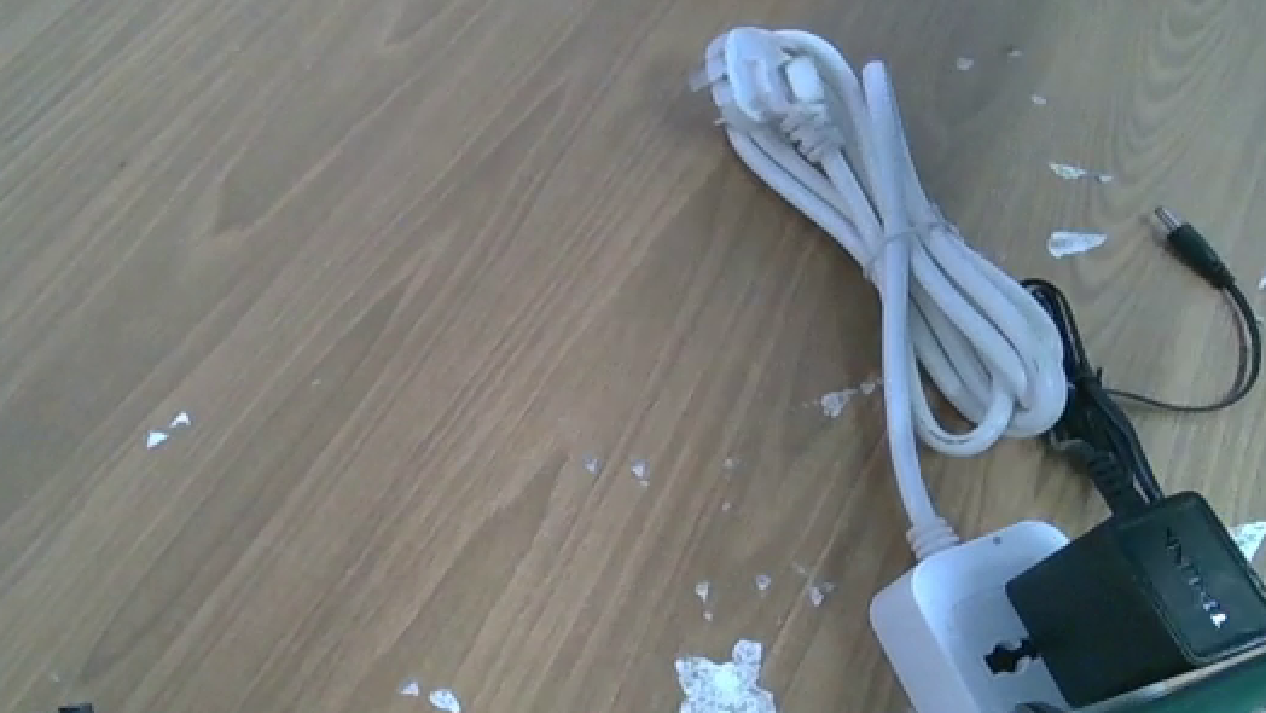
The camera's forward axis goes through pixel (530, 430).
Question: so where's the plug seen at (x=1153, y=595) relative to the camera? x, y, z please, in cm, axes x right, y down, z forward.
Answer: (13.2, 3.5, 19.8)

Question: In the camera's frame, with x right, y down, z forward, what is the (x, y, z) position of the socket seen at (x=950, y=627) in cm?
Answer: (10.7, 5.0, 24.0)

